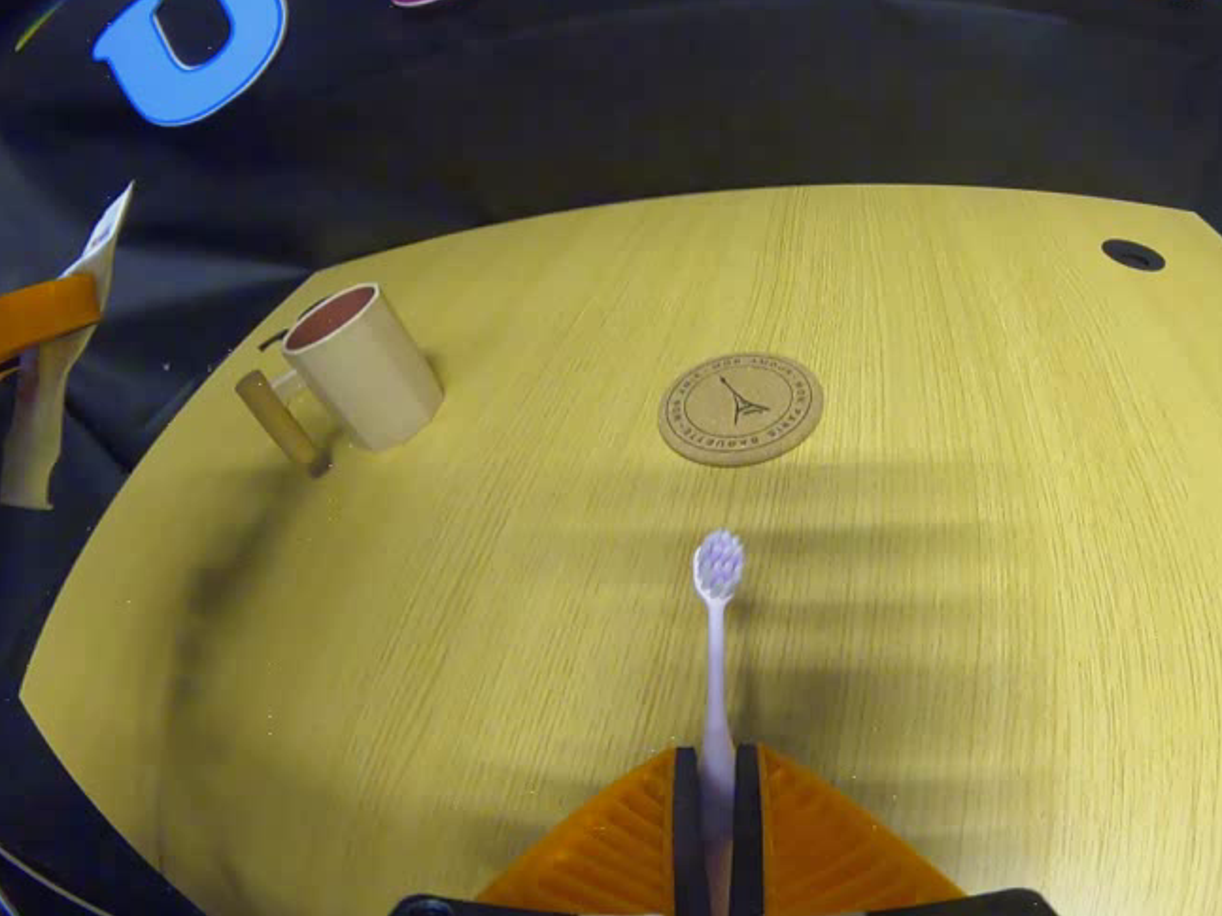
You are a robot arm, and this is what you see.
check: width of the brown coaster < 2 inches?
(A) Yes
(B) No
(B) No
Depth reading at the cup?
(A) 25 inches
(B) 13 inches
(B) 13 inches
